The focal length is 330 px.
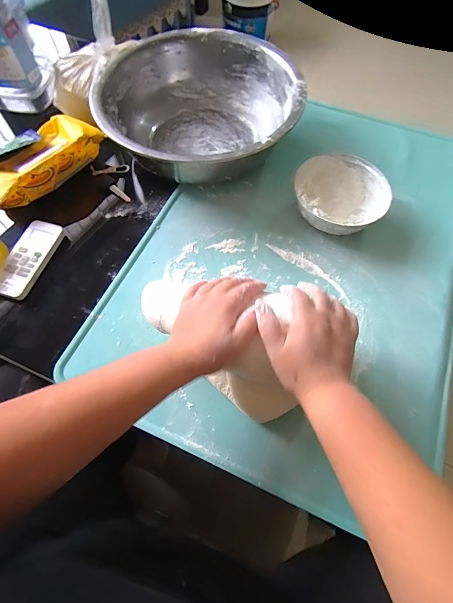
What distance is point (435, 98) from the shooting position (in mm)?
1582

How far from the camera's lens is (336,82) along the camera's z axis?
1.58 metres

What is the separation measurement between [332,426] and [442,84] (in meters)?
1.96

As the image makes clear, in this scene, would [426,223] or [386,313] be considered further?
[426,223]

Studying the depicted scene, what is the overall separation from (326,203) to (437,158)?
26.3 cm

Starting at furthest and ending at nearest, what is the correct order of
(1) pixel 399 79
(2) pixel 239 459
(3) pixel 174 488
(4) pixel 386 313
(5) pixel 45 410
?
(1) pixel 399 79, (3) pixel 174 488, (4) pixel 386 313, (2) pixel 239 459, (5) pixel 45 410

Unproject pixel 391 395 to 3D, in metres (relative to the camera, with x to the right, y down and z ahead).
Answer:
(0.214, 0.122, 0.434)

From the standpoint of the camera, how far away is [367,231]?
21.66 inches

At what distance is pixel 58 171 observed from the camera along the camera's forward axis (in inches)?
21.93

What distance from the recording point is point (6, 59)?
2.032ft

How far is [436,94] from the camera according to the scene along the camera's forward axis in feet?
5.21

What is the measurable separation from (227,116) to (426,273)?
47.5 centimetres

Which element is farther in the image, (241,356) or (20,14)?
(20,14)

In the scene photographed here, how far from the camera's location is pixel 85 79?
2.016 feet

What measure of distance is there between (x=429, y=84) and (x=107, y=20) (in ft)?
5.36

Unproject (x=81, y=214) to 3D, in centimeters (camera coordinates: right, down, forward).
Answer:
(-27.7, -16.7, 64.0)

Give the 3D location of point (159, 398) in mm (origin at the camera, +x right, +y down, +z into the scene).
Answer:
(-63, 91, 315)

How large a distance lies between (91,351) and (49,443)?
20.3cm

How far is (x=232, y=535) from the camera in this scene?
0.77 m

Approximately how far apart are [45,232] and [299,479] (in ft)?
1.63

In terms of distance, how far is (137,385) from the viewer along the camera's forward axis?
11.74 inches

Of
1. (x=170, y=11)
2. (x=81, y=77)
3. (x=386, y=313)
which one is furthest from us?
(x=170, y=11)

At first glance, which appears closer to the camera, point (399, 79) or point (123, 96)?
point (123, 96)
